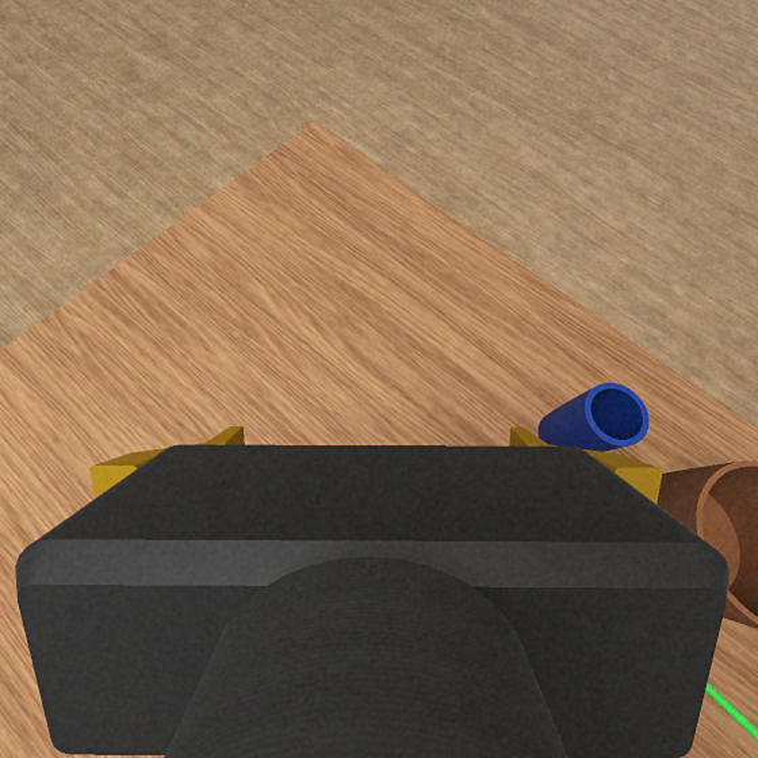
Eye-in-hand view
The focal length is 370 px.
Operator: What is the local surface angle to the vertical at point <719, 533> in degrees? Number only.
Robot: 90
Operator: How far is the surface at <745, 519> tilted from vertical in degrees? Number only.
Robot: 3
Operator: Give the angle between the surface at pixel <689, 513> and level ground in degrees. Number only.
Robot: 89
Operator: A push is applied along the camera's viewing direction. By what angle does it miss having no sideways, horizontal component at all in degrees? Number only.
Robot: 20
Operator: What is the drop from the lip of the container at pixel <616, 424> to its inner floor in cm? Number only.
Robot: 5
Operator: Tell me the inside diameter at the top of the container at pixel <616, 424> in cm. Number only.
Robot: 3
